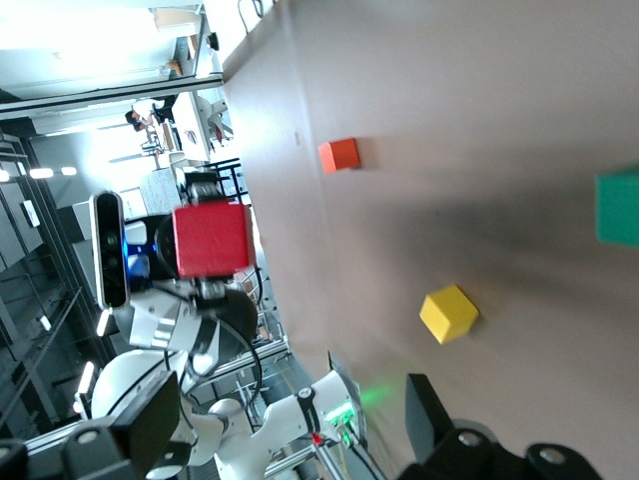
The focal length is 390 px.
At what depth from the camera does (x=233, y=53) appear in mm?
1164

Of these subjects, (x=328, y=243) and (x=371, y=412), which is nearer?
(x=328, y=243)

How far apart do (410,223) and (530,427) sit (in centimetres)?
30.3

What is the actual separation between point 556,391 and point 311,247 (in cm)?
69.3

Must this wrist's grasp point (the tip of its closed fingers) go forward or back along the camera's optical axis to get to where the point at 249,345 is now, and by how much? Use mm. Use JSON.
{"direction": "forward", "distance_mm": 253}

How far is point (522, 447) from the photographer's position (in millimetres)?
494

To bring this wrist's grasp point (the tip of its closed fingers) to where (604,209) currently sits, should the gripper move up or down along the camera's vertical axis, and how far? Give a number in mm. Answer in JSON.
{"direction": "up", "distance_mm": 82}

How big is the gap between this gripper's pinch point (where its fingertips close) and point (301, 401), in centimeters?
96.6

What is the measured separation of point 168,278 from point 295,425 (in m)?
0.793

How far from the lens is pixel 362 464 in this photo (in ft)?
3.742

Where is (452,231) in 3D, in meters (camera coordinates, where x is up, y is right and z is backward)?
(0.013, 0.168, -0.497)

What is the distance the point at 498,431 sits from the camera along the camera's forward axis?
1.737ft

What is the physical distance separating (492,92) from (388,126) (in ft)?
0.631

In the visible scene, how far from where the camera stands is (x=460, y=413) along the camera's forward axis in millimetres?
603

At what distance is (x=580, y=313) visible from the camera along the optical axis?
36.3 centimetres

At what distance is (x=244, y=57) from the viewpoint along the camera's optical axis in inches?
42.35

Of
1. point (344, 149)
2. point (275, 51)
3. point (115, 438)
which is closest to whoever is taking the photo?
point (115, 438)

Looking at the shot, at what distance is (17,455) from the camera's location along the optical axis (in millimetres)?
98

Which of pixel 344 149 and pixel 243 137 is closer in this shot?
pixel 344 149

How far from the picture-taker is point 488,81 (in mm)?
381

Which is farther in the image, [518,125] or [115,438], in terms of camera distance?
[518,125]

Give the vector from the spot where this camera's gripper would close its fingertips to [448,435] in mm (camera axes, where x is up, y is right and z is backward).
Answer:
(5, 46, 56)

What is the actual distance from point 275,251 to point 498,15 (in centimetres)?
113.6

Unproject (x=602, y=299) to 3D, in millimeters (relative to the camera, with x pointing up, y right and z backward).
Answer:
(-51, 249, -339)

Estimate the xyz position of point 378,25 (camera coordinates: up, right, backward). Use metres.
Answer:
(0.287, 0.076, -0.510)

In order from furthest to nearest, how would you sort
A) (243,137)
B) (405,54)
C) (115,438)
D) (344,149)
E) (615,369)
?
(243,137) > (344,149) > (405,54) > (615,369) > (115,438)

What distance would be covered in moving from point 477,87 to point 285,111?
59.1 centimetres
